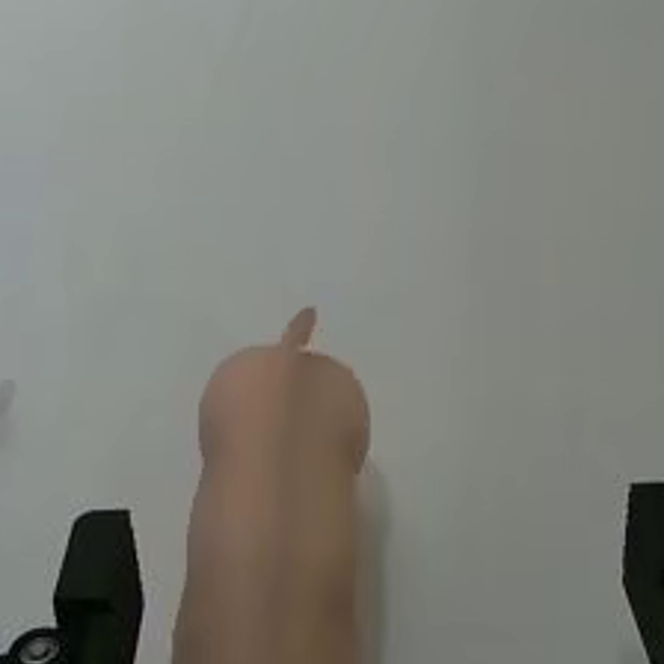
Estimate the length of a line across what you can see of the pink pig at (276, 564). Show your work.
Actual span ~ 2.8 cm
Opposite edges: (187, 549), (356, 579)
Apparent span = sqrt((356 - 187)**2 + (579 - 549)**2) = 172 px
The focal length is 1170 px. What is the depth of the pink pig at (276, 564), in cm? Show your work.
Depth = focal length * actual span / apparent span = 1170 * 2.8 / 172 = 19.0 cm
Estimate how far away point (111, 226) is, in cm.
27.8
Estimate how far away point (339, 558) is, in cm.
19.2
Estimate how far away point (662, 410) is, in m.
0.259
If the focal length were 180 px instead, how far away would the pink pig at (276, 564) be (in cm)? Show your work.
Depth = focal length * actual span / apparent span = 180 * 2.8 / 172 = 2.9 cm
